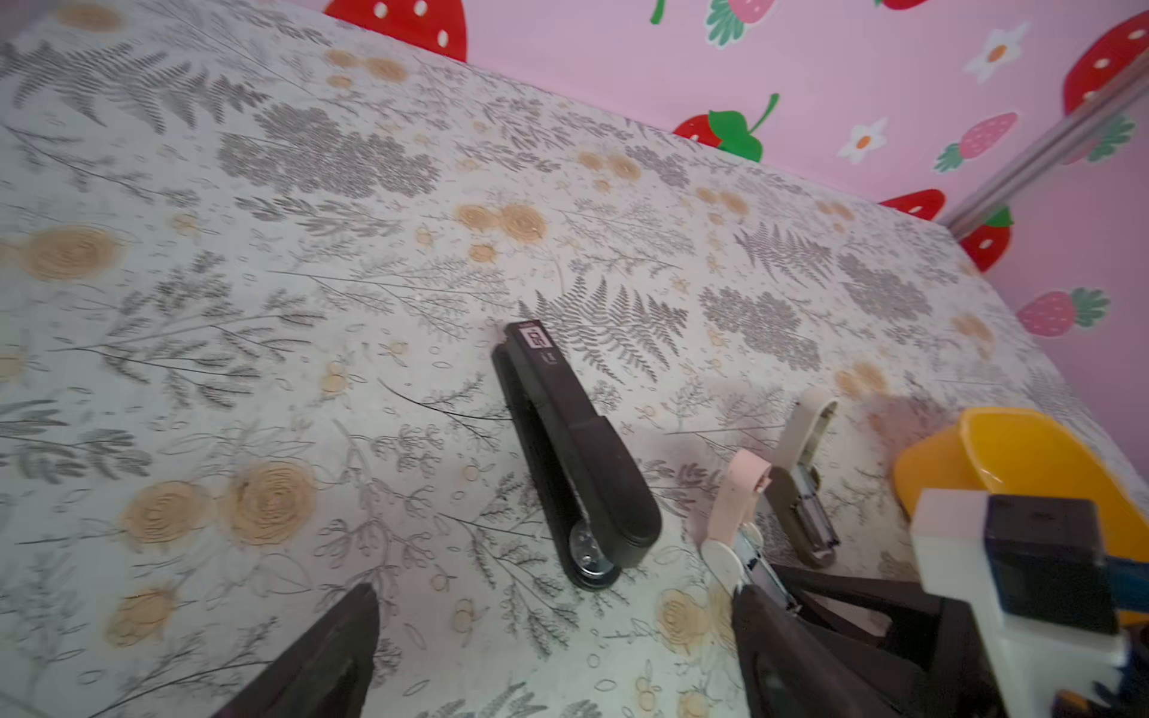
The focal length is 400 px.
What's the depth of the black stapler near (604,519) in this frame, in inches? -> 7.2 inches
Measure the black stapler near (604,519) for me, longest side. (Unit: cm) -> 14.1 centimetres
